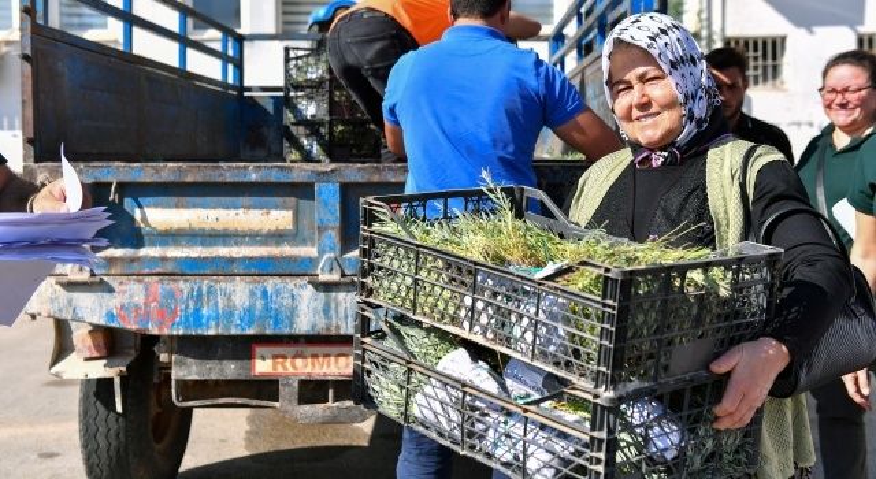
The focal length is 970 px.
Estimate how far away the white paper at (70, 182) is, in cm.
200.8
